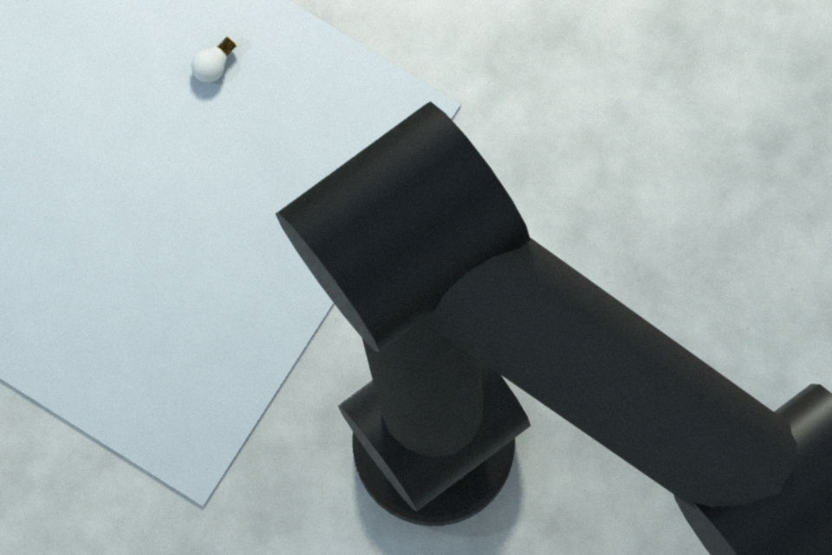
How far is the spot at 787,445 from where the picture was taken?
approx. 1.75 m

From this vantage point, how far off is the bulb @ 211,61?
approx. 2.41 m

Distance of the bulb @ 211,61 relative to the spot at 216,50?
approx. 0.01 m

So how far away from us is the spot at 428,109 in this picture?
approx. 1.66 m

